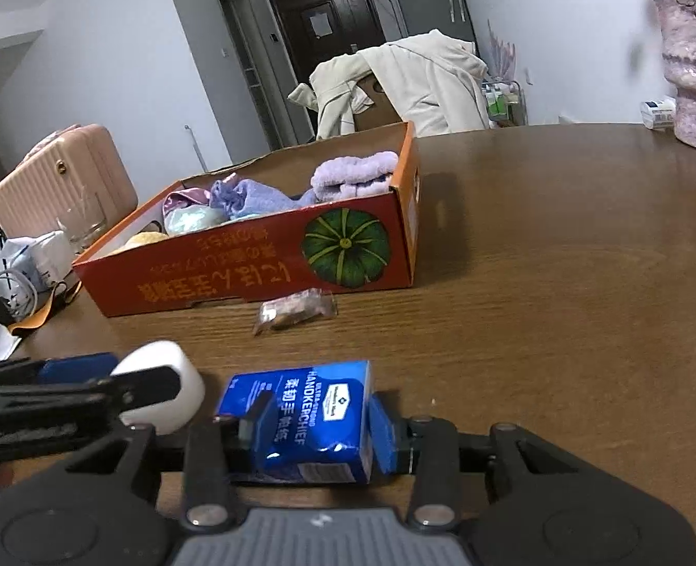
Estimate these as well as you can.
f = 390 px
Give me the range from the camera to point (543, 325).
19.6 cm
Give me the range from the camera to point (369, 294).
26.3 cm
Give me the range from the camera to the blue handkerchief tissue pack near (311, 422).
13.2 cm
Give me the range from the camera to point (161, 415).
18.6 cm
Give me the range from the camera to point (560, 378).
16.3 cm
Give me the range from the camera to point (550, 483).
5.9 cm
